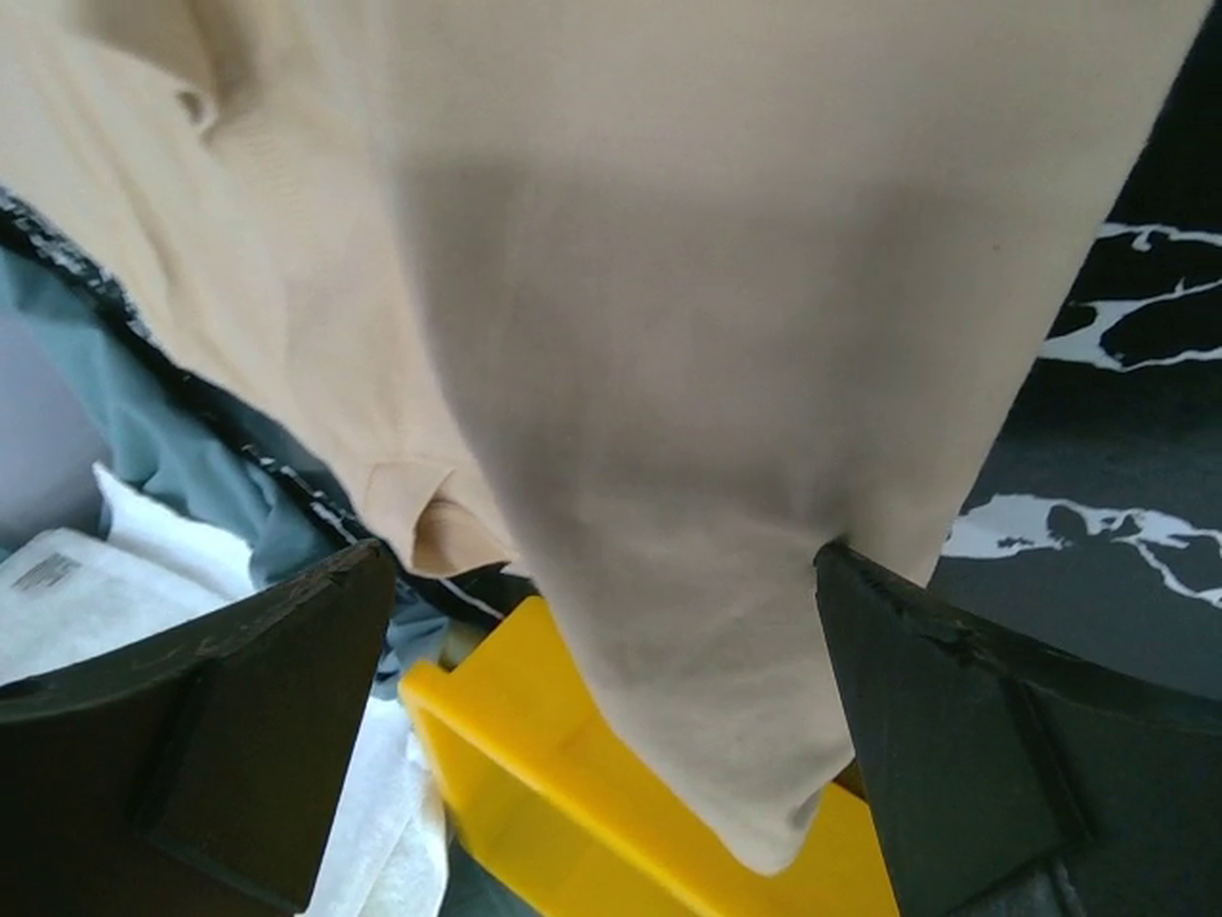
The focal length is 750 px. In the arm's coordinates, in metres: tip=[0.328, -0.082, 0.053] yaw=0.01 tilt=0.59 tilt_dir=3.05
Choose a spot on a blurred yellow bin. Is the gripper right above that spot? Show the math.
Blurred yellow bin: at (554, 786)
Where the gripper would land: (627, 534)
Gap right in the image ≈ -0.011 m
Gap up in the image ≈ -0.114 m
Image right, in the arm's axes = (cos(yaw), sin(yaw)) = (cos(0.01), sin(0.01)) = (1.000, 0.010)
Image up, in the arm's axes = (-sin(yaw), cos(yaw)) = (-0.010, 1.000)
Move = gap right × image right + gap up × image up = -0.011 × (1.000, 0.010) + (-0.114) × (-0.010, 1.000) = (-0.010, -0.114) m
Target = tip + move = (0.328, -0.082) + (-0.010, -0.114) = (0.318, -0.196) m
Distance to move = √((-0.010)² + (-0.114)²) = 0.114 m
Lined up (within 0.02 m)? 0.114 ≥ 0.02, so no
